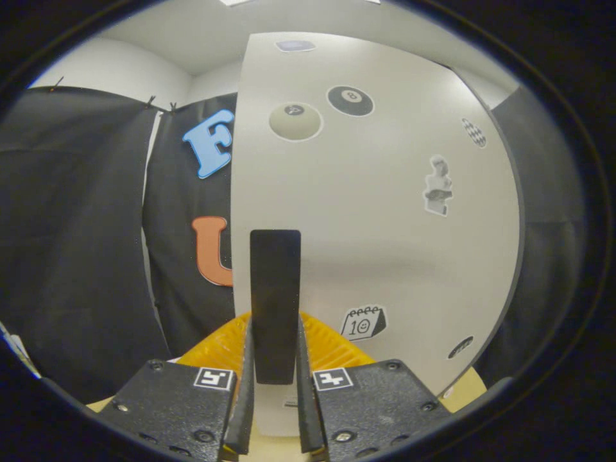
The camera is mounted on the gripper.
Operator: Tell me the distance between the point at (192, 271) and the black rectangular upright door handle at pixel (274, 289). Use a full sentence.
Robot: The 3D distance between the point at (192, 271) and the black rectangular upright door handle at pixel (274, 289) comes to 89.8 cm.
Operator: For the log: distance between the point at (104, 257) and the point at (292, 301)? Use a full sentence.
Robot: Measured point to point, the point at (104, 257) and the point at (292, 301) are 95.4 cm apart.
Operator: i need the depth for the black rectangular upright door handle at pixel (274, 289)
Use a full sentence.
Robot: The camera sees the black rectangular upright door handle at pixel (274, 289) at a depth of 12.7 cm.
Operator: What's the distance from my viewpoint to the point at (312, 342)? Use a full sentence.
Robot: In camera coordinates, the point at (312, 342) has a depth of 10.5 cm.
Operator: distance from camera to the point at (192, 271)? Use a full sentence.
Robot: Along the camera's viewing axis, the point at (192, 271) is 84.3 cm out.
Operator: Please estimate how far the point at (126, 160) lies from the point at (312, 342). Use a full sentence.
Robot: From the point at (126, 160) to the point at (312, 342) it is 113.9 cm.
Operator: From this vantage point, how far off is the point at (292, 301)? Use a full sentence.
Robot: From the viewpoint of this photo, the point at (292, 301) is 12.8 cm away.
